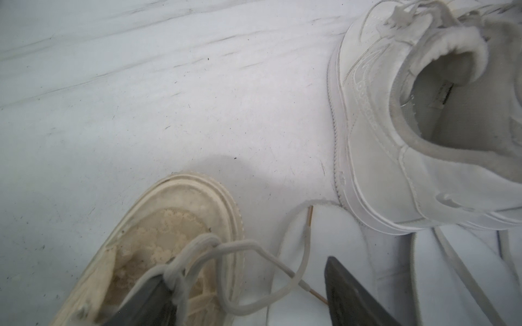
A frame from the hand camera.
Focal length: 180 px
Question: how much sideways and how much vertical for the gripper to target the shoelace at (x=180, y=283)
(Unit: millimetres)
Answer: left: 36 mm and down: 1 mm

